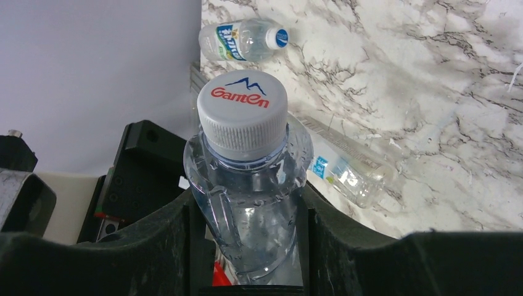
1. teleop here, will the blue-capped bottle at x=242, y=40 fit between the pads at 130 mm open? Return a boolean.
true
